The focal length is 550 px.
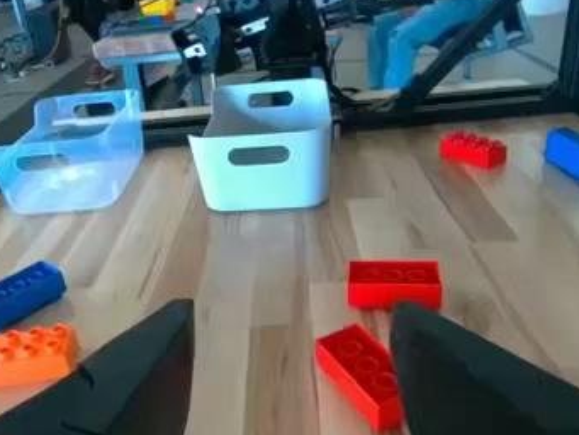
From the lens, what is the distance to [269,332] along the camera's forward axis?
378 millimetres

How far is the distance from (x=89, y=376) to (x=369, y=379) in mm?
254

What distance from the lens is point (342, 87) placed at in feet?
2.508

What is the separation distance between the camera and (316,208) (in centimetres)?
54.6

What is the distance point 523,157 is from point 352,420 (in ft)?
1.385

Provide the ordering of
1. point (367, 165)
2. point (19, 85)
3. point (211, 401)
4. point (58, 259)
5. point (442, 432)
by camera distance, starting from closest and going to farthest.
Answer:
point (442, 432) < point (211, 401) < point (58, 259) < point (367, 165) < point (19, 85)

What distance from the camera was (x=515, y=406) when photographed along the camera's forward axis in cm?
6.7

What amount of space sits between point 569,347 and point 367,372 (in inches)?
5.28

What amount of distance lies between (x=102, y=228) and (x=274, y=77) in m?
0.308

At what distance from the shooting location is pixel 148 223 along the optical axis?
542 mm

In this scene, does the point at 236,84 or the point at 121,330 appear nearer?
the point at 121,330

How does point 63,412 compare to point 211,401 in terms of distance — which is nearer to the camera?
point 63,412

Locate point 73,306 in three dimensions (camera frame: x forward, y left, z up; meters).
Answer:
(0.421, 0.170, -0.070)

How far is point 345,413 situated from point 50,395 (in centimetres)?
26.9

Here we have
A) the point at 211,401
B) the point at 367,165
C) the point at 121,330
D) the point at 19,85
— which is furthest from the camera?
the point at 19,85

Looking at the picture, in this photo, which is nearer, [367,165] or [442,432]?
[442,432]

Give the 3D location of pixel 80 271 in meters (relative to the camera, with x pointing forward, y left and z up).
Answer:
(0.469, 0.183, -0.047)

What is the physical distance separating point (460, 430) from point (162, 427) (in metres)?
0.043

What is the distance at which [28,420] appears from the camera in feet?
0.194

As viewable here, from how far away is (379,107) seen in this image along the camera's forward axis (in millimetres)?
747

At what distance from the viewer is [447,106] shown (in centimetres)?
74.7

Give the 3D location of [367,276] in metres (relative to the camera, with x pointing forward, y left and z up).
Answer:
(0.395, -0.055, -0.042)

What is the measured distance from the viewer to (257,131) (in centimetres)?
68.7
